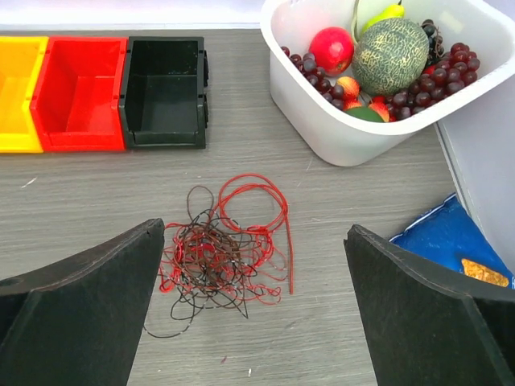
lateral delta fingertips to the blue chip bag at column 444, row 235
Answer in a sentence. Measured sideways from the fingers, the position of the blue chip bag at column 444, row 235 is 10.4 inches to the right.
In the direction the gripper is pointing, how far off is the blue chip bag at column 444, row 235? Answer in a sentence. Along the tool axis, the blue chip bag at column 444, row 235 sits beyond the tool tip by 6.1 inches.
